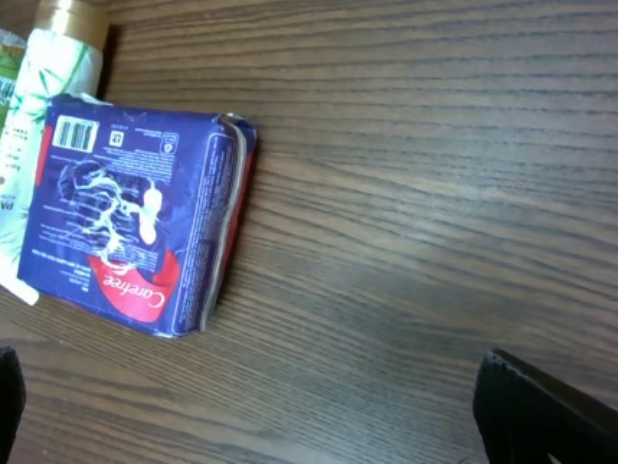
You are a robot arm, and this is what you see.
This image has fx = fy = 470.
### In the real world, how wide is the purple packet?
About 4.9 inches across.

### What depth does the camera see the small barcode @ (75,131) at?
Roughly 10.8 inches.

